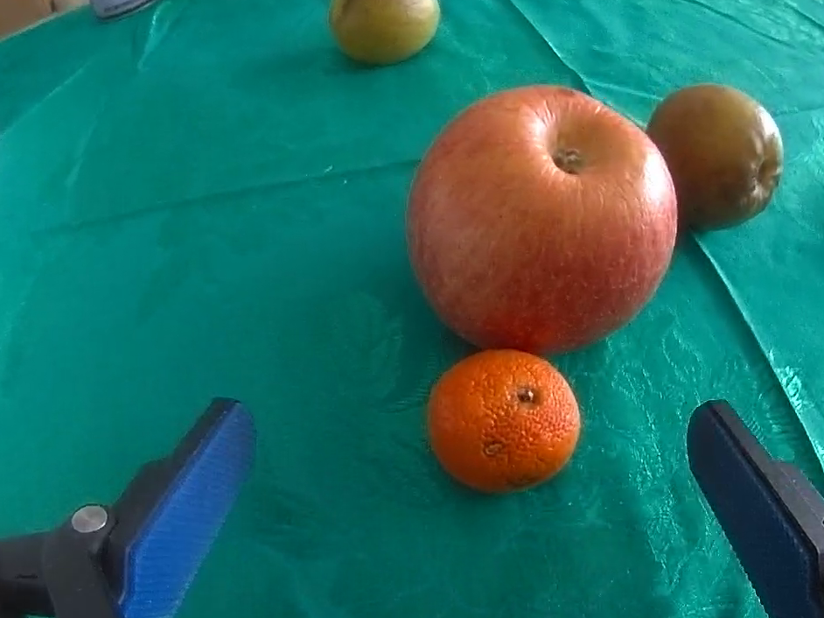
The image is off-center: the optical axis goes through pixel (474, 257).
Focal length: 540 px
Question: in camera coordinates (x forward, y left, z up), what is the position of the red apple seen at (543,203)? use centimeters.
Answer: 10.9, -1.5, 1.0

